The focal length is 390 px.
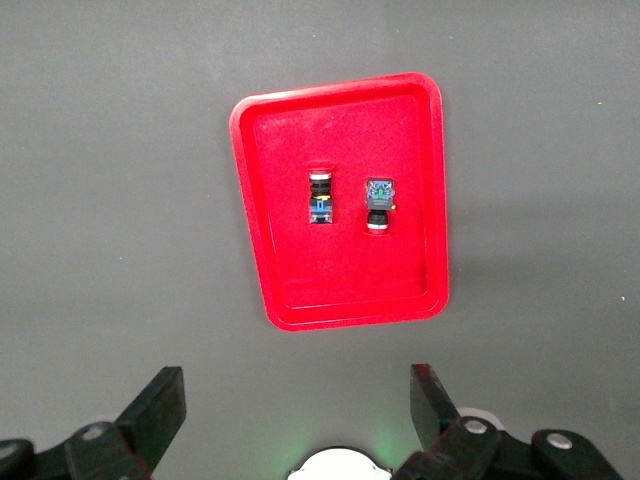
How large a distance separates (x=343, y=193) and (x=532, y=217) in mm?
267

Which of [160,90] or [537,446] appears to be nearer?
[537,446]

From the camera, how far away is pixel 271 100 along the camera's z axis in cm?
48.5

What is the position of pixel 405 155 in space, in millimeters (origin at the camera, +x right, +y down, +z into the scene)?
(111, -119, 519)

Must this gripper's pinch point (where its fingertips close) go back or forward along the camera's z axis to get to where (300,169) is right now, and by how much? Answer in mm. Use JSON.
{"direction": "forward", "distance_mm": 367}

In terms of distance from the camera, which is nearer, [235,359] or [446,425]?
[446,425]

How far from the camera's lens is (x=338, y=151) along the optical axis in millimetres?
522

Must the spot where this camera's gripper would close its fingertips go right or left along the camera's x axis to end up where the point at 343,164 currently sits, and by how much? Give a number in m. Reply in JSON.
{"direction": "right", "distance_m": 0.038}

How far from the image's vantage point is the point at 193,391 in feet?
2.146

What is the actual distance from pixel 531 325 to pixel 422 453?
0.589 metres

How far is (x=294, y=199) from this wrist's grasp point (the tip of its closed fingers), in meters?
0.402

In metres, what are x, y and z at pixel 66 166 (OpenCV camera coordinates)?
(-0.360, -0.109, 0.539)

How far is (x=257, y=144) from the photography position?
0.521 metres

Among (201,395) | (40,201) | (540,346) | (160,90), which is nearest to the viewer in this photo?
(160,90)

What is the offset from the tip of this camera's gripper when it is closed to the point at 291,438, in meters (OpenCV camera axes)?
(-0.045, 0.279, 0.514)

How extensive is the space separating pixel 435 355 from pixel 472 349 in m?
0.058

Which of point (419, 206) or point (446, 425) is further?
point (419, 206)

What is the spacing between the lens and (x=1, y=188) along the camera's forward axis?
0.552m

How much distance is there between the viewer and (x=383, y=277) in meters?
0.576

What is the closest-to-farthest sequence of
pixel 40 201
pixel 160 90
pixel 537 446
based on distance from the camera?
pixel 537 446 < pixel 160 90 < pixel 40 201

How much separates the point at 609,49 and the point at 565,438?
0.553m

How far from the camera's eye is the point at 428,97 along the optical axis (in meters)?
0.474

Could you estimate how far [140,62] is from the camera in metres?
0.492

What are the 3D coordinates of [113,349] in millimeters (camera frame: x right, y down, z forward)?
(-345, 173, 633)

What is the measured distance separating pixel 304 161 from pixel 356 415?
43.2 cm

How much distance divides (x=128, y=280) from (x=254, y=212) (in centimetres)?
23.7

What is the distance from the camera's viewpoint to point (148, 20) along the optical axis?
0.477 m
